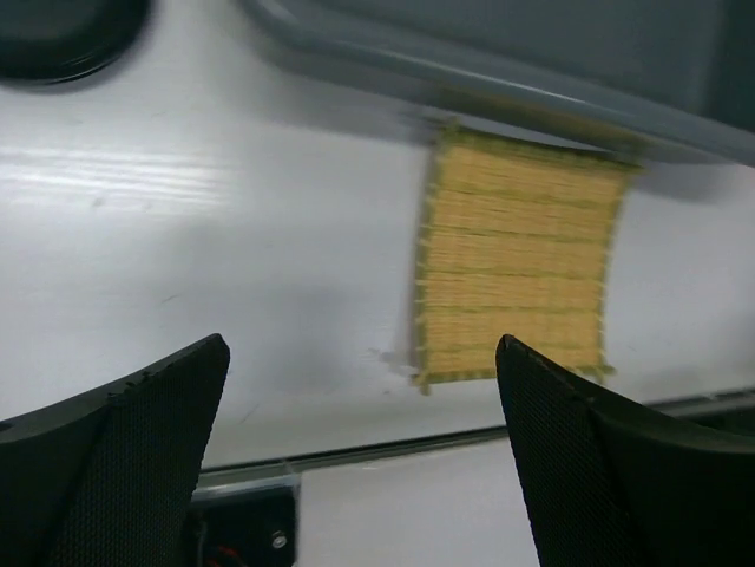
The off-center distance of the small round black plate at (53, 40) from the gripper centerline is 7.2 inches to the left.
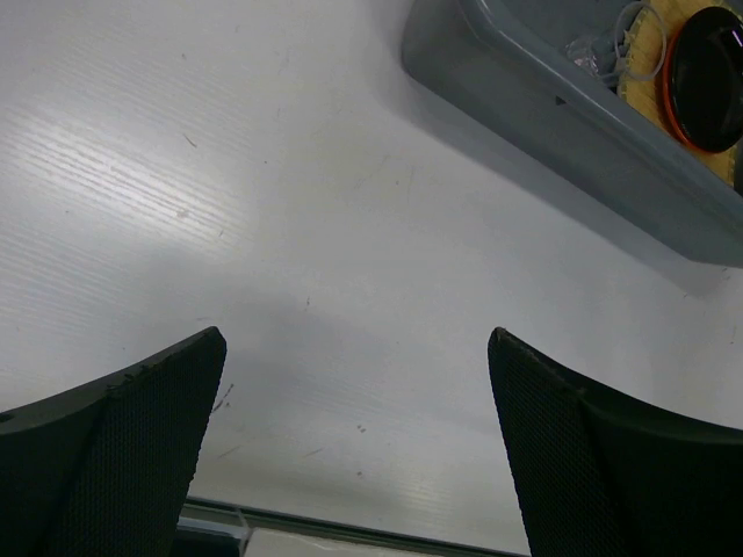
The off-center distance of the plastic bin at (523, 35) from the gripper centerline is 3.5 inches to the right.
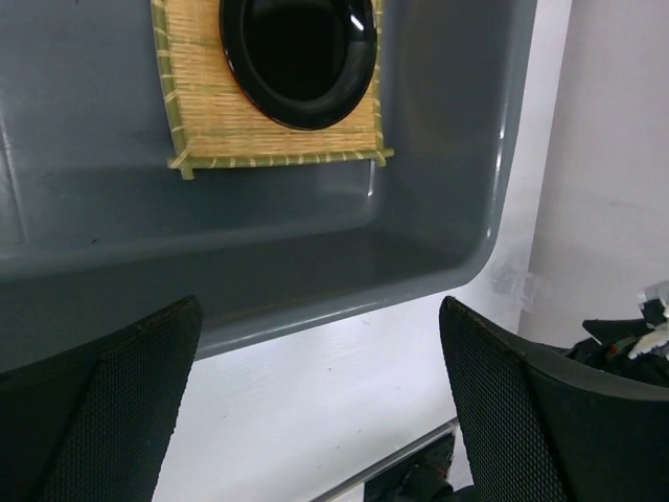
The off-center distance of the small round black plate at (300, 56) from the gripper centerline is 1.0 inches to the left.
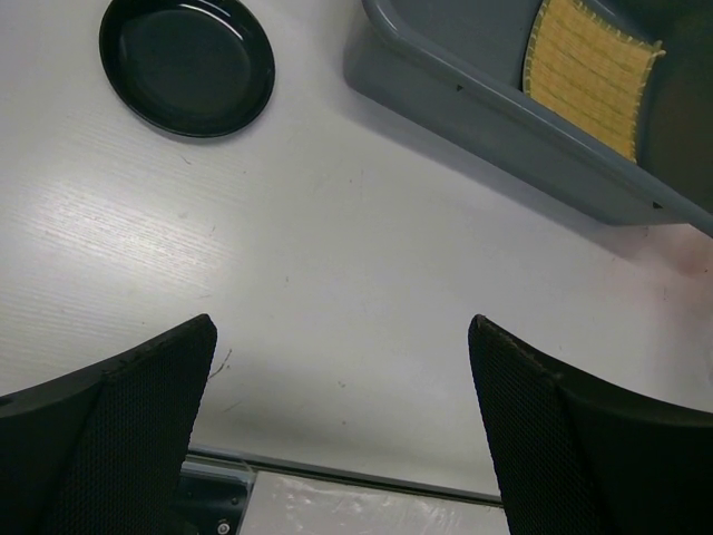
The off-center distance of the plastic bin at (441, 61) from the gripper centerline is 2.8 inches to the right.
